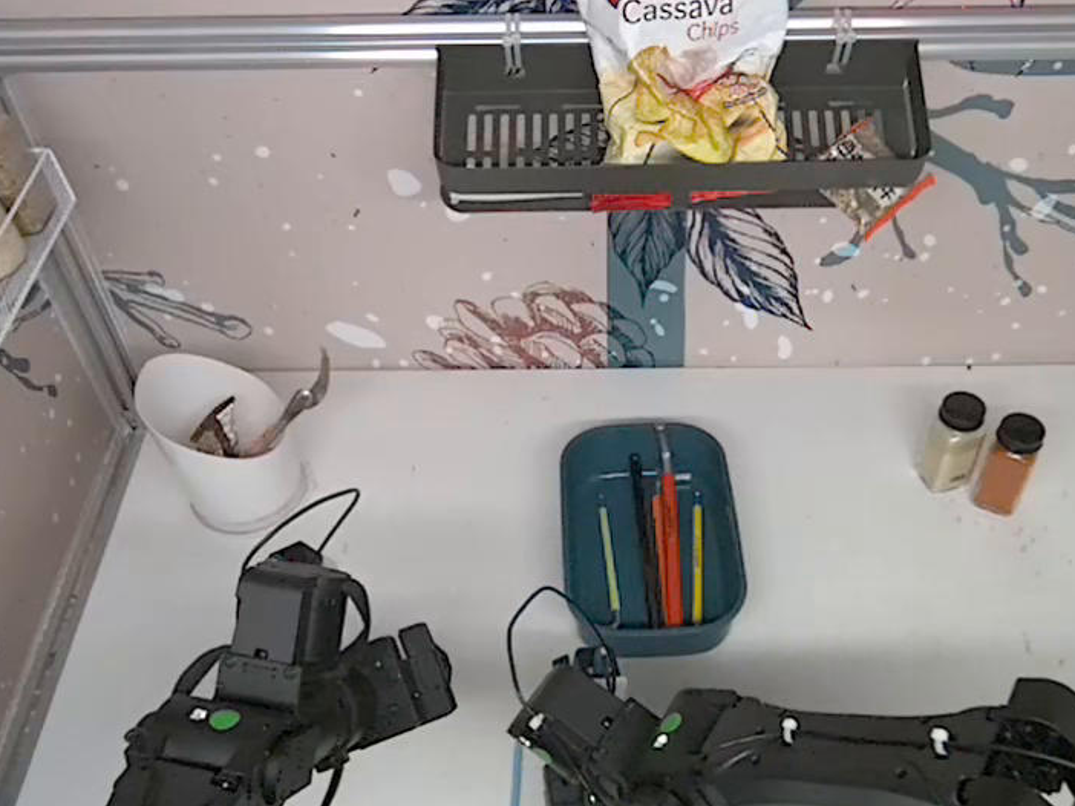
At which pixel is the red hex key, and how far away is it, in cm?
(671, 494), 110.9 cm
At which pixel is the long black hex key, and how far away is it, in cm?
(634, 458), 113.1 cm
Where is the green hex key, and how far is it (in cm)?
(610, 544), 109.7 cm
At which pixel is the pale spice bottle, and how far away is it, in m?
(951, 448), 1.087 m
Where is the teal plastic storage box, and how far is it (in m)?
(602, 532), 1.101 m
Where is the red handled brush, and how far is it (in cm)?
(838, 256), 118.5 cm
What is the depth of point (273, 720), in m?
0.600
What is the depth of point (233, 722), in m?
0.595
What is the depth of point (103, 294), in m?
1.172
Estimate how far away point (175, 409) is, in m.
1.051
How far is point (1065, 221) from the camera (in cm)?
116.1
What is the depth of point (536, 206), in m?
0.919
